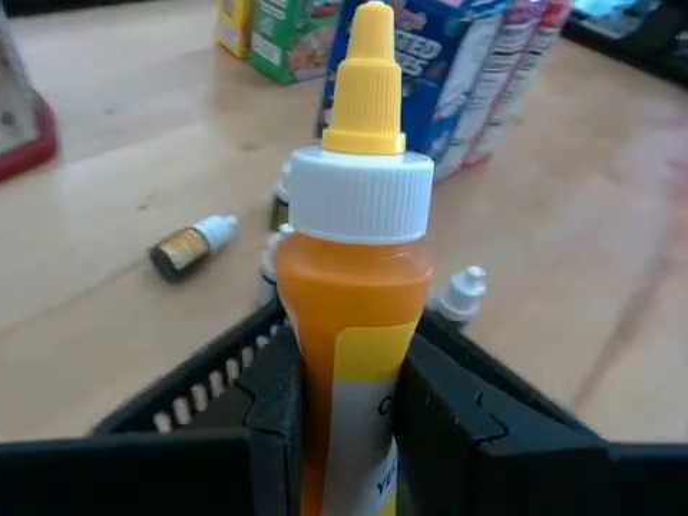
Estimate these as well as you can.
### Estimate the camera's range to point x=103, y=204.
Around 24.1 cm.

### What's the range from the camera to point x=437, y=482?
The camera is 7.1 cm from point x=437, y=482.

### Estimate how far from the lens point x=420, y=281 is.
About 8.1 cm from the camera.

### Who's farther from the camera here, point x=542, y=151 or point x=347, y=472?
Point x=542, y=151, it's more distant.

